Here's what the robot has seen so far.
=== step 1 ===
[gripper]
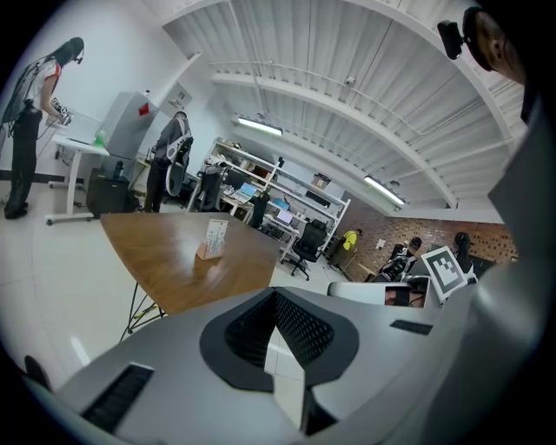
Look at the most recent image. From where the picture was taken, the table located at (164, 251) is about 0.34 m away.
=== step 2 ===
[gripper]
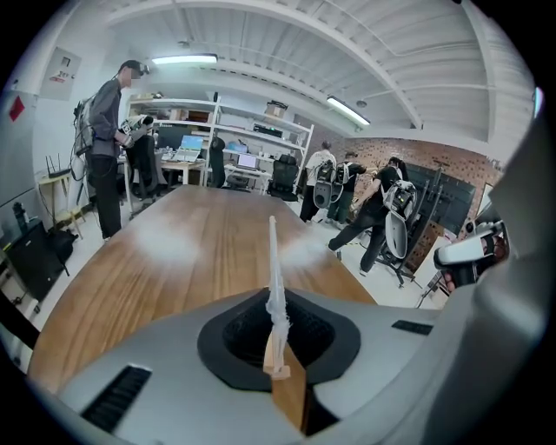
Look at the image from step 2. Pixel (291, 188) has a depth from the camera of 2.65 m.
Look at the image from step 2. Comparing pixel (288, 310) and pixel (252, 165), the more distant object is pixel (252, 165).
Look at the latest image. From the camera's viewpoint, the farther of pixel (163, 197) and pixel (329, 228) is pixel (329, 228).
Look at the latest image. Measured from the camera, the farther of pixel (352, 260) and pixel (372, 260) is pixel (352, 260).
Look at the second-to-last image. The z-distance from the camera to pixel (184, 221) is 0.60 m.
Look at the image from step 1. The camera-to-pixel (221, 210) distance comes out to 2.22 m.
